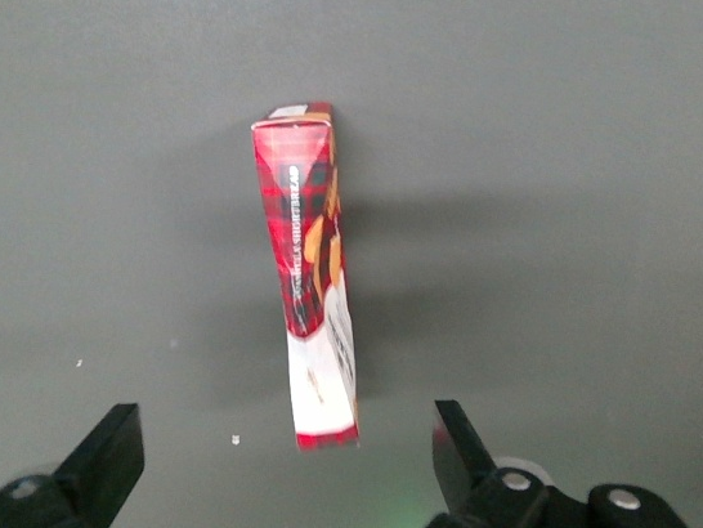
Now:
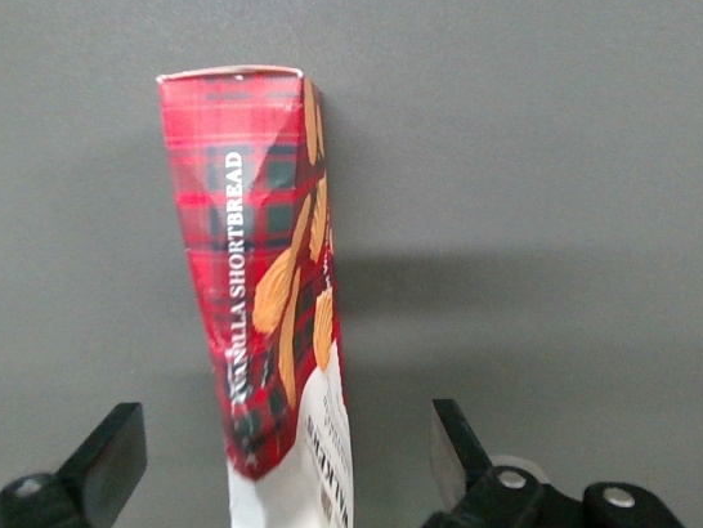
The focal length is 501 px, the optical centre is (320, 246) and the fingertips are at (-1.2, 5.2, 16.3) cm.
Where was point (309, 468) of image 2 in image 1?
[331, 341]
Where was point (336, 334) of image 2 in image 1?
[343, 264]
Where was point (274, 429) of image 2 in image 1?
[314, 315]
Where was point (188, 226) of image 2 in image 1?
[269, 206]
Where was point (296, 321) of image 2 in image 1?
[321, 256]
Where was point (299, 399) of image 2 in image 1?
[324, 302]
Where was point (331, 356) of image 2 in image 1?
[339, 278]
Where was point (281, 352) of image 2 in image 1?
[315, 274]
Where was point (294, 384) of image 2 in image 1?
[321, 293]
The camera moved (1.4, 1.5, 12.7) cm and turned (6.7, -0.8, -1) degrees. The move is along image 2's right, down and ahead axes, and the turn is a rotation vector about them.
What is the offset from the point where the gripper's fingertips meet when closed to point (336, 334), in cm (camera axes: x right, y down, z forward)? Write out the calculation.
In image 1: (343, 264)
Lens distortion: small
With the camera's turn undone = (343, 264) rotated by (-6.7, 0.8, 1) degrees = (349, 324)
Shift in x = 349 − 336 = 13 px
Pixels from centre = 349 − 320 = 29 px
Depth = (focal length × move right − pixels from centre × move ahead) / shift = (501 × 1.4 − 29 × 12.7) / 13 = (701.4 − 368.3) / 13 = 333.1 / 13 = 25.6 cm
Right of the camera = (x − centre x) × depth / focal length = (336 − 320) × 25.6 / 501 = 0.8 cm
Down from the camera = (y − centre y) × depth / focal length = (334 − 246) × 25.6 / 501 = 4.5 cm
Offset = (right, down, depth) − fingertips = (0.8, 4.5, 25.6) − (-1.2, 5.2, 16.3) = (2.0, -0.7, 9.3) cm
If I closed now, would that point be between the fingertips? no
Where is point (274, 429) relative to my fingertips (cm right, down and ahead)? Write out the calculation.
In image 1: (314, 315)
Lens distortion: small
With the camera's turn undone = (314, 315) rotated by (-6.7, 0.8, 1) degrees = (319, 376)
Shift in y = 376 − 429 = -53 px
Pixels from centre = 376 − 246 = 130 px
Depth = (focal length × move down − pixels from centre × move ahead) / shift = (501 × 1.5 − 130 × 12.7) / (-53) = (751.5 − 1651) / (-53) = -899.5 / (-53) = 17.0 cm
Right of the camera = (x − centre x) × depth / focal length = (274 − 320) × 17.0 / 501 = -1.6 cm
Down from the camera = (y − centre y) × depth / focal length = (429 − 246) × 17.0 / 501 = 6.2 cm
Offset = (right, down, depth) − fingertips = (-1.6, 6.2, 17.0) − (-1.2, 5.2, 16.3) = (-0.4, 1.0, 0.7) cm
If I closed now, would that point be between the fingertips? maybe
